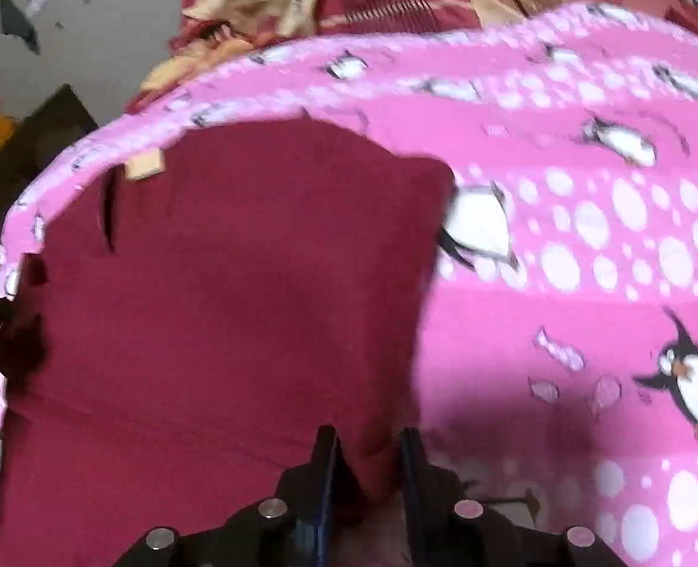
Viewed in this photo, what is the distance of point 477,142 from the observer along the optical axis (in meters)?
0.183

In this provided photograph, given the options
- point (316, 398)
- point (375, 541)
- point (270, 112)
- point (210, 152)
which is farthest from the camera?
point (270, 112)

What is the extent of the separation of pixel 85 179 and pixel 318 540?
399 mm

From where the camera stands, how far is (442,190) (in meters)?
0.162

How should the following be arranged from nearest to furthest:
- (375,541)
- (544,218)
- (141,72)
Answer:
(375,541), (544,218), (141,72)

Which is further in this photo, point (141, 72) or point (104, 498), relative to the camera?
point (141, 72)

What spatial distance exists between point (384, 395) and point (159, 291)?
0.140 meters

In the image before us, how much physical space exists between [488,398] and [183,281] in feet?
0.526

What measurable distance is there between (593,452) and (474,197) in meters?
0.128

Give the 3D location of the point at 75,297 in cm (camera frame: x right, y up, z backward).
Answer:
(-19.5, -0.1, -21.3)

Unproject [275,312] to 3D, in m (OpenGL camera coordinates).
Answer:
(-0.032, -0.012, -0.160)

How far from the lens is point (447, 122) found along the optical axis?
0.196m

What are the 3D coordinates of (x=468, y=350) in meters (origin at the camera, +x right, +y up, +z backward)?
(0.049, -0.026, -0.143)

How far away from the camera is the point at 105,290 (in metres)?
0.205

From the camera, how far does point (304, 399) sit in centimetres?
13.6

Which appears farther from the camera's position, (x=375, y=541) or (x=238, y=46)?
(x=238, y=46)

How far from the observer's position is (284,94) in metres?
0.290

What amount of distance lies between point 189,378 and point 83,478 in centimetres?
8.5

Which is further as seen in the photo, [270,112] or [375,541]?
[270,112]

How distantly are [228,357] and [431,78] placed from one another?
9.80 inches

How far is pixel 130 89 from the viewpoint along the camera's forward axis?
1.270m

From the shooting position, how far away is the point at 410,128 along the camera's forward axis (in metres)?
0.199

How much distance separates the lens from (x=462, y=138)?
187 mm
